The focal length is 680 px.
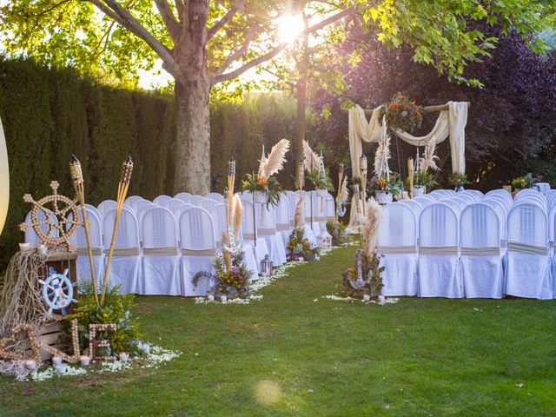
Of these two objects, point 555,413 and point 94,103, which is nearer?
point 555,413

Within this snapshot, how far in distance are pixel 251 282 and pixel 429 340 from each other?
342 centimetres

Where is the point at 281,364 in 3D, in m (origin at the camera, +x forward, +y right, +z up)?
(4.79, 0.03, -1.10)

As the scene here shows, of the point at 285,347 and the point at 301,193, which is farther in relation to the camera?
the point at 301,193

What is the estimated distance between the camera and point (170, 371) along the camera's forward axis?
4.69m

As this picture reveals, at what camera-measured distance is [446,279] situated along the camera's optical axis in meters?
7.41

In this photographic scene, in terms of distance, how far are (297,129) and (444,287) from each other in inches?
445

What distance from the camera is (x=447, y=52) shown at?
11648 mm

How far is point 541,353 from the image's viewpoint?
498 centimetres

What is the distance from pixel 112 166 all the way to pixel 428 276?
6.46 metres

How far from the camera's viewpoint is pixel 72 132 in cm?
1075

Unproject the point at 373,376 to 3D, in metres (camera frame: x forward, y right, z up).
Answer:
(4.47, 0.63, -1.11)

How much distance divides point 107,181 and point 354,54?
23.0 ft

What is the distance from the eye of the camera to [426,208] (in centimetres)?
739

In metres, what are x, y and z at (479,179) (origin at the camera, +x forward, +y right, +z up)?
(20.08, 5.97, 0.86)

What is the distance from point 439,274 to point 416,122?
626cm

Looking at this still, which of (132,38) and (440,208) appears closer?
(440,208)

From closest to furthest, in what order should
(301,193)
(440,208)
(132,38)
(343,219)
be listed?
(440,208) < (301,193) < (132,38) < (343,219)

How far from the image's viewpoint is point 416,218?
24.5 feet

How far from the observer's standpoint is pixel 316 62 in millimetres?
15703

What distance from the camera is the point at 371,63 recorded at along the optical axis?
61.3 ft

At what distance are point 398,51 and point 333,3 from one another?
4151mm

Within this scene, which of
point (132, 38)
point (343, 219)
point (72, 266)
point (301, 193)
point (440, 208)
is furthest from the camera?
point (343, 219)
